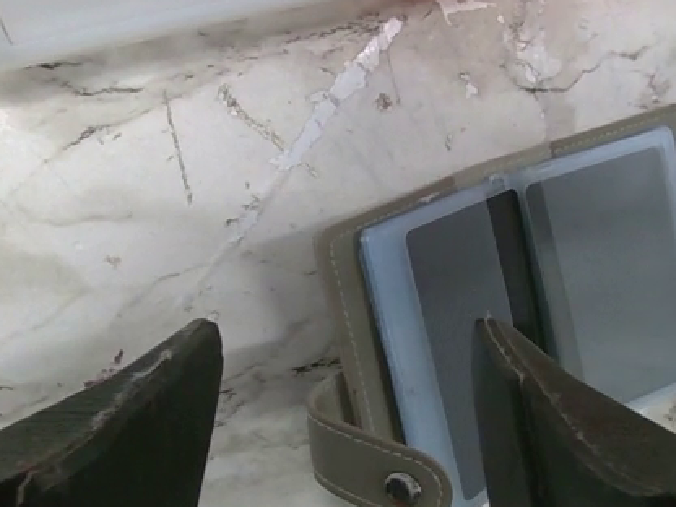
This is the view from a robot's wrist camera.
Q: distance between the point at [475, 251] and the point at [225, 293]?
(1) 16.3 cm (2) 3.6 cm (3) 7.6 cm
(3) 7.6 cm
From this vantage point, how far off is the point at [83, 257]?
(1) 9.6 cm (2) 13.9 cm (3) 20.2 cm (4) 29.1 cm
(3) 20.2 cm
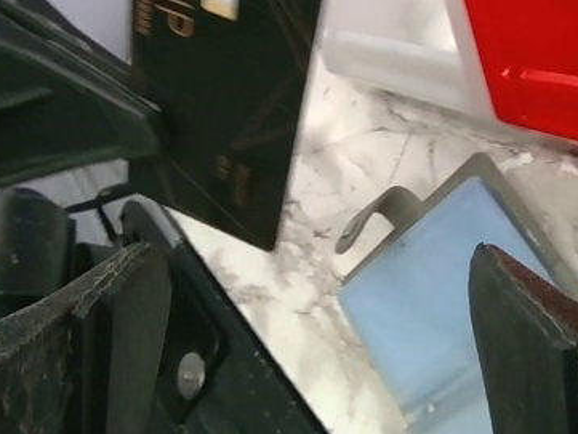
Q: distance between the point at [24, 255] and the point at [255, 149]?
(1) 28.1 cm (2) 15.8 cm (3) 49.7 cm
(1) 28.1 cm
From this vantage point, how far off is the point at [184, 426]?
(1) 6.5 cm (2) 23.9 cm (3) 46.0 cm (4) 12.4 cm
(3) 46.0 cm
